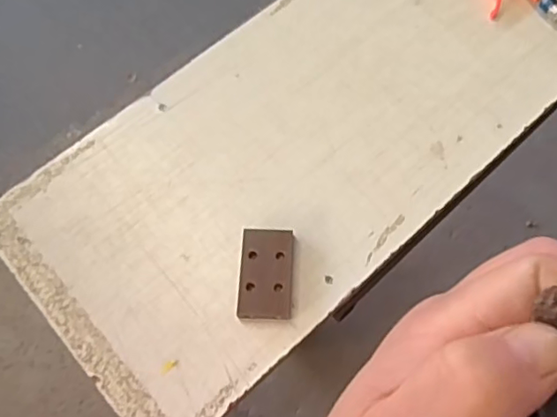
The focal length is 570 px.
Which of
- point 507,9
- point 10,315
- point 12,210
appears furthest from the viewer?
point 10,315

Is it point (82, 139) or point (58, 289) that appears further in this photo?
point (82, 139)

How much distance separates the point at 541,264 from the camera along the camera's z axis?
0.525 ft

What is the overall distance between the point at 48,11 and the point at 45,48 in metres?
0.065

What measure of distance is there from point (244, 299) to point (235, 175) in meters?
0.166

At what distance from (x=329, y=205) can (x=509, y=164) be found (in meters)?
0.893

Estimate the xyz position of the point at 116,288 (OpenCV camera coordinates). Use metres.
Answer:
(-0.187, 0.093, 0.675)

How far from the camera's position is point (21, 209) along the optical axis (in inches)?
28.47

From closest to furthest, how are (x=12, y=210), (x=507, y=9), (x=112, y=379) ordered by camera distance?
(x=112, y=379), (x=12, y=210), (x=507, y=9)

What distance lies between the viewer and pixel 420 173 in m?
0.716

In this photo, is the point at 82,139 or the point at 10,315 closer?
the point at 82,139

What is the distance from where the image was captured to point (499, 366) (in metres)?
0.133

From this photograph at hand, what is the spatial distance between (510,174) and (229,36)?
2.973 feet

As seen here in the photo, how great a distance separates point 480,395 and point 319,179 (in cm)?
59.2

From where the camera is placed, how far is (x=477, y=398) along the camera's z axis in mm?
130

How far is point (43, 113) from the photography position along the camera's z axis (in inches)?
30.97

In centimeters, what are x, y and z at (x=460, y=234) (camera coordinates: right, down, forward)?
(46.2, 6.5, 142.8)

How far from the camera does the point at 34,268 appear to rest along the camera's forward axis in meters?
0.695

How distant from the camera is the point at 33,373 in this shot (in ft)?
4.407

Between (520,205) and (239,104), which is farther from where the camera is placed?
(520,205)

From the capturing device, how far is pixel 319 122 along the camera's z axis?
0.750 meters

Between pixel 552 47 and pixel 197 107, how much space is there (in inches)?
19.89

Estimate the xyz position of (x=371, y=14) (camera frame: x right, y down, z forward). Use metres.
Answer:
(0.134, -0.281, 0.815)
